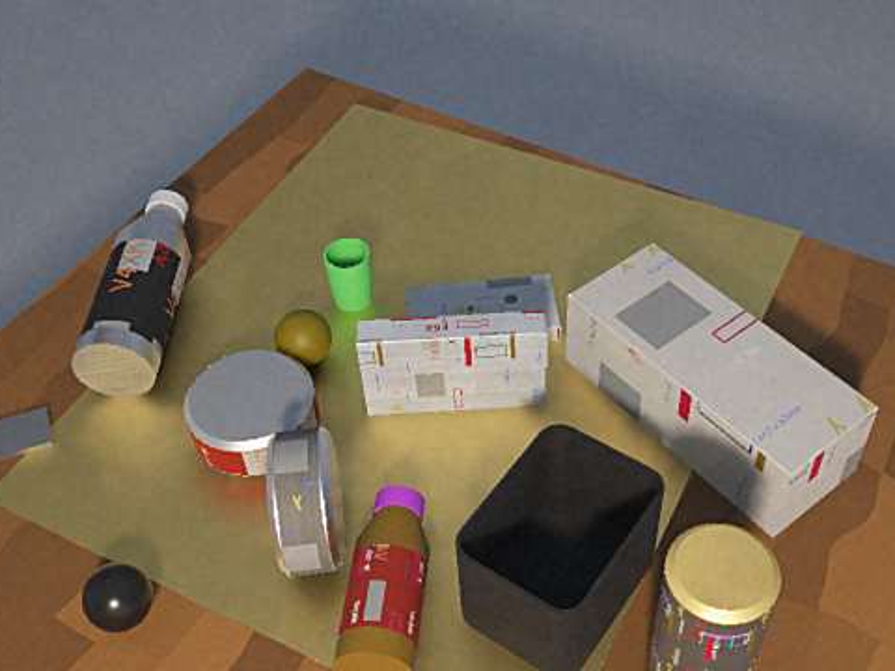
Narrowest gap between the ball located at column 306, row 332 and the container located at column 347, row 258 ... 2.8cm
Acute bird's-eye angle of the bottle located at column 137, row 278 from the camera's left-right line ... 87 deg
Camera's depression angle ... 48 deg
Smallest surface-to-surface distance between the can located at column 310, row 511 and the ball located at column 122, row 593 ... 7.7cm
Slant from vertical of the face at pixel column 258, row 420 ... 90 deg
